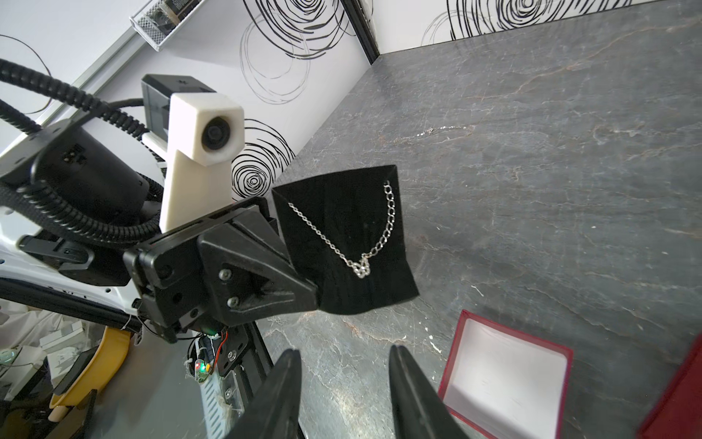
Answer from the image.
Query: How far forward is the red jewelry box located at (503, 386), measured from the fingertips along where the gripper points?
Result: 0.071m
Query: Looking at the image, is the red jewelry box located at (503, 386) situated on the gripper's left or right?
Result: right
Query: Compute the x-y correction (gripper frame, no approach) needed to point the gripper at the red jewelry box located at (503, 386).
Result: 0.140m to the right, then 0.133m down
